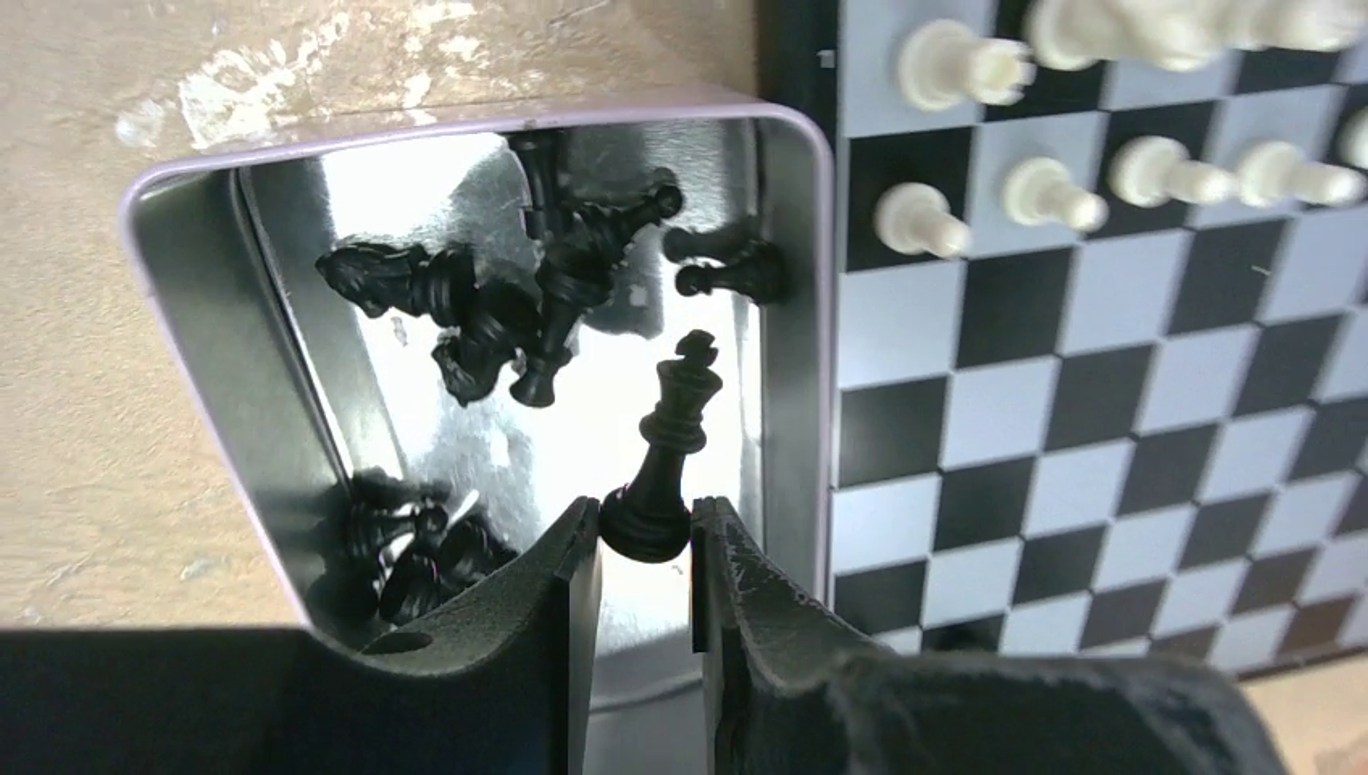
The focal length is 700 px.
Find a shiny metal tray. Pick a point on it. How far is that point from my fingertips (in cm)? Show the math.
Where the fingertips would meet: at (658, 511), depth ~ 14.8 cm
Shiny metal tray: at (329, 407), depth ~ 17.2 cm
Forward = object depth - fingertip depth = 17.2 - 14.8 = 2.4 cm
Right of the fingertips ~ -8.3 cm
Down from the fingertips ~ -2.2 cm
Straight-line distance = sqrt(forward**2 + right**2 + down**2) = sqrt(2.4**2 + (-8.3)**2 + (-2.2)**2) = 8.9 cm
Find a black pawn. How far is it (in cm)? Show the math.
Position in the image: (471, 354)
Edges: (461, 323), (508, 360)
Size in the image = sqrt((508 - 461)**2 + (360 - 323)**2) = 60 px
True size ~ 1.4 cm
Depth = focal length * true size / size in the image = 700 * 1.4 / 60 = 16.3 cm
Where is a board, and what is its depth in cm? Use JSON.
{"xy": [1099, 499], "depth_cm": 21.8}
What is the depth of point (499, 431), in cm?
18.5
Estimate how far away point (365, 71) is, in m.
0.14
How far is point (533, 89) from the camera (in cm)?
15.0
